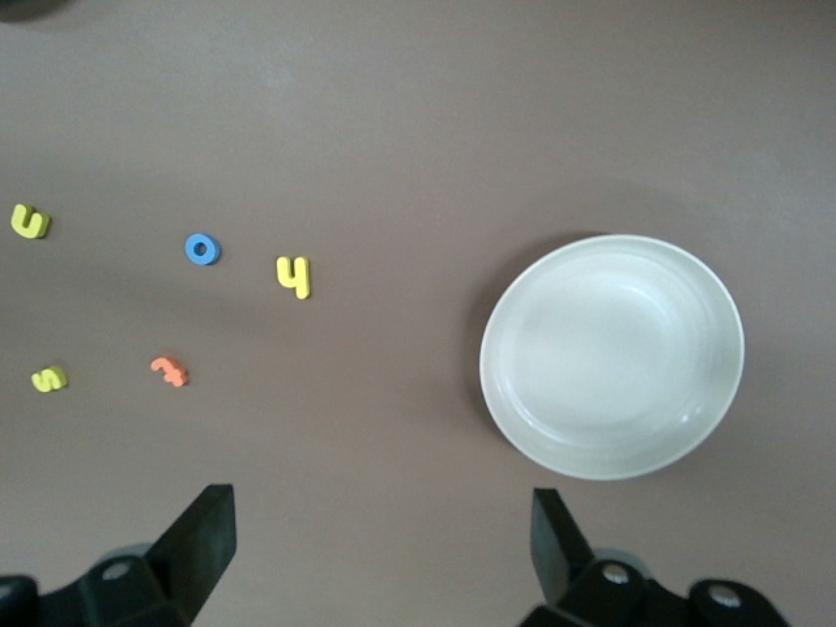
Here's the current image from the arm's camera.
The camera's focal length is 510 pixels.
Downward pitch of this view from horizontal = 75 deg
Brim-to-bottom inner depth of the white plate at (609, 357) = 2.1 cm
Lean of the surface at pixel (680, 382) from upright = 73 deg
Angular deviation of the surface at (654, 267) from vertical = 65 deg
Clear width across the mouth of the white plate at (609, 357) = 18.9 cm
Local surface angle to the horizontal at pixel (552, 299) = 7 deg
